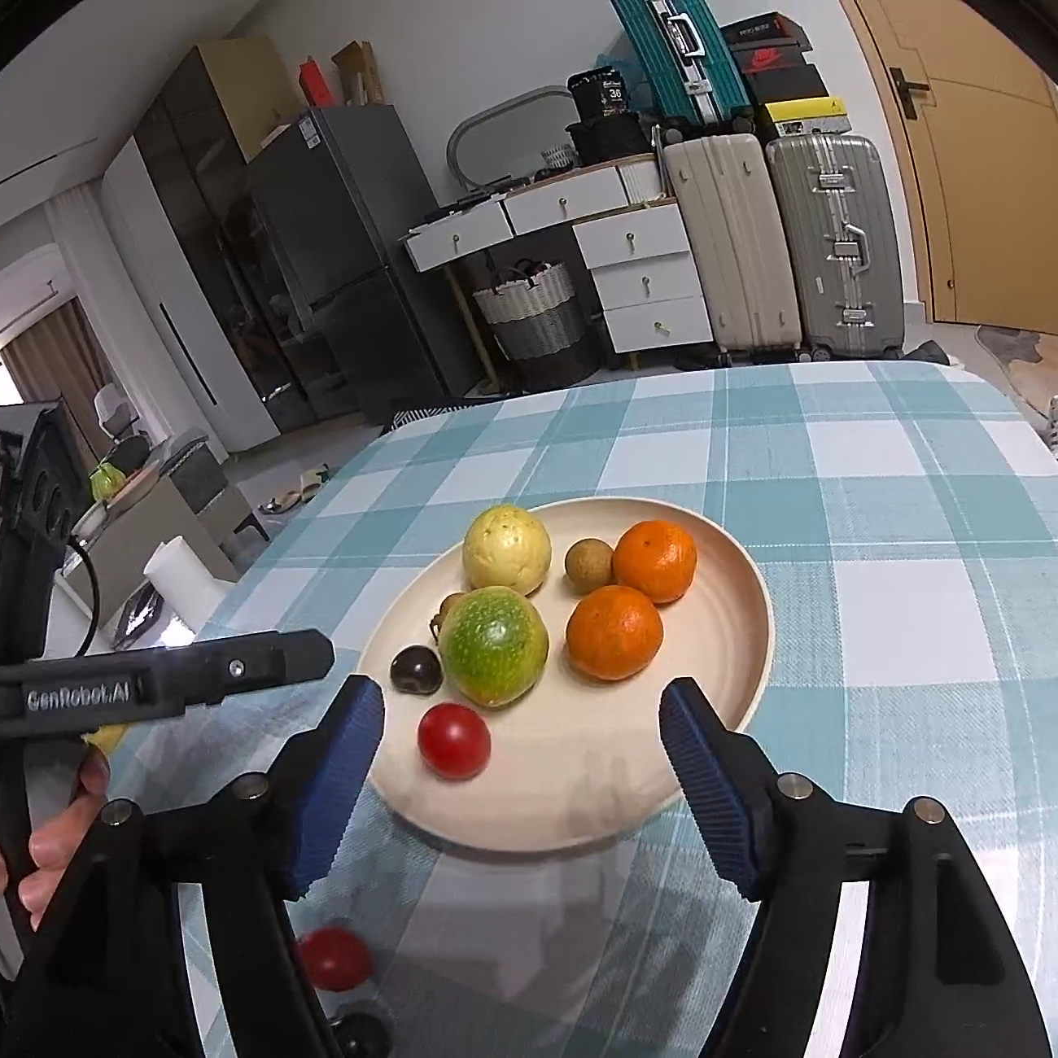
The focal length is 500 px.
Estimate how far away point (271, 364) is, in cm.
277.8
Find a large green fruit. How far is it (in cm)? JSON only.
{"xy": [491, 637], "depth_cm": 21.3}
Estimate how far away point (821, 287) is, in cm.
119.4
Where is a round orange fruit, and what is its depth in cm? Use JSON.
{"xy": [613, 630], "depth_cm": 20.7}
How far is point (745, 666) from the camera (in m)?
0.20
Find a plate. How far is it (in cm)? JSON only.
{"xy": [577, 769], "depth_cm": 19.9}
